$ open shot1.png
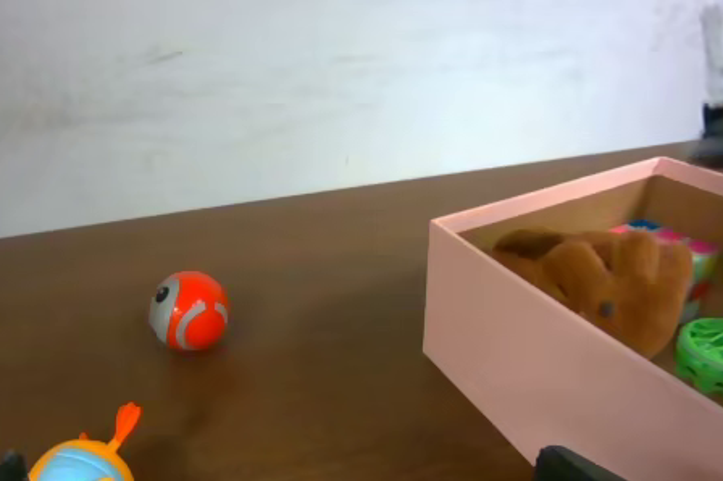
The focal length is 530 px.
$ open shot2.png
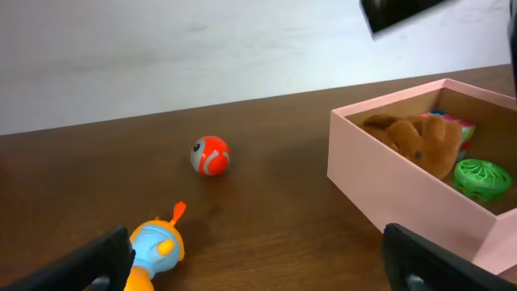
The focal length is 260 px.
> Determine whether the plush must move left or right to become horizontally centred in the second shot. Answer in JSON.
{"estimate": "left"}
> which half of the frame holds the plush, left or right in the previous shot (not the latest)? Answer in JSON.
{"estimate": "right"}
